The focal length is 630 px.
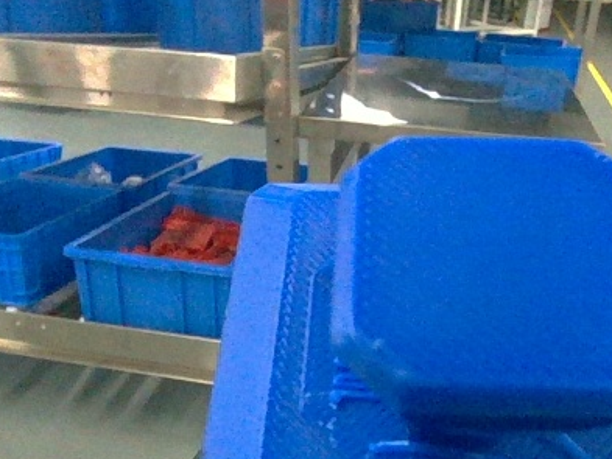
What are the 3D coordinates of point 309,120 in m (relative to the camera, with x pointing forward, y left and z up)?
(1.173, -0.008, 0.198)

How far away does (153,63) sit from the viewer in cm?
103.8

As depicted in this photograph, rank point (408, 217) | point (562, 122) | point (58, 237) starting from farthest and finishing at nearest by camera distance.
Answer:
point (58, 237) → point (562, 122) → point (408, 217)

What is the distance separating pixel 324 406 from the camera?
0.204 ft

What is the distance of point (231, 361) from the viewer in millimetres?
67

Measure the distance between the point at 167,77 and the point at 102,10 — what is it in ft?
2.093

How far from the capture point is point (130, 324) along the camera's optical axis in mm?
1318

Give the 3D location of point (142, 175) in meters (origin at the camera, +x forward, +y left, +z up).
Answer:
(2.190, 0.541, 0.179)

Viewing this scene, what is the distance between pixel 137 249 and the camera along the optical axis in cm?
152.2

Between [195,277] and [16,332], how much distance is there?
0.423m

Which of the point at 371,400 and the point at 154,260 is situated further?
the point at 154,260

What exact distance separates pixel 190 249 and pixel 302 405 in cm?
150.5

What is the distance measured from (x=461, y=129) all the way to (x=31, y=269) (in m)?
0.937

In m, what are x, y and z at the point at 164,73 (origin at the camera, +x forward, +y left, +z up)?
(1.042, 0.221, 0.245)

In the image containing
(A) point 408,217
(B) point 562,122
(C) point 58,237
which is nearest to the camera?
(A) point 408,217

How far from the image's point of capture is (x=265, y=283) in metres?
0.071

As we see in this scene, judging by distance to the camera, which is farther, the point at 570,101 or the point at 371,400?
the point at 570,101

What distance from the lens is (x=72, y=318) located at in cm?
140.4

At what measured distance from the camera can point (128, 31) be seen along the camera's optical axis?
5.475ft

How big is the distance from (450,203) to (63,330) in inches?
54.39

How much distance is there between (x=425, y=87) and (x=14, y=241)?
3.042 feet

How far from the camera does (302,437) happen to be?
0.061 m

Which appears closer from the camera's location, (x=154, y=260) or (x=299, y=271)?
(x=299, y=271)
